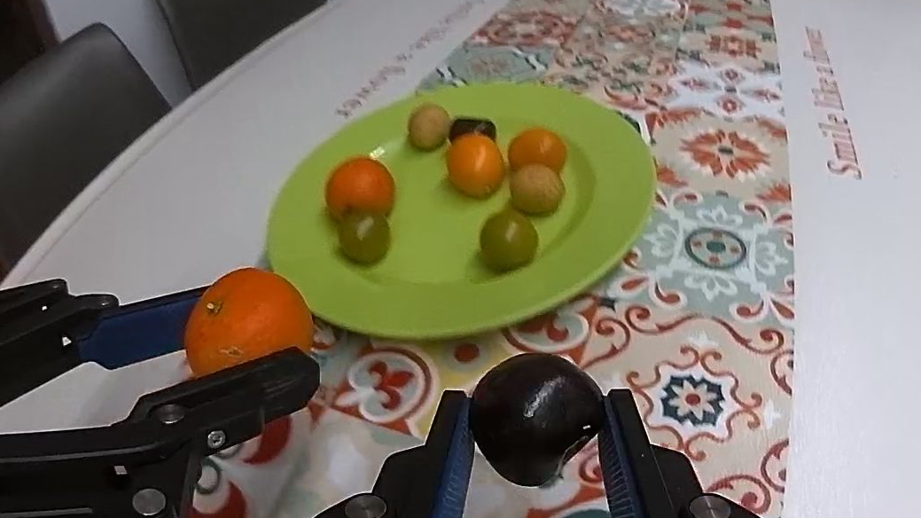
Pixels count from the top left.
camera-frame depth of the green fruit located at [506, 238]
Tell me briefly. Somewhere near 0.252 m.
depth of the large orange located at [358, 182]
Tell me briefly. Somewhere near 0.280 m.
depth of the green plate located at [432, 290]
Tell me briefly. Somewhere near 0.253 m.
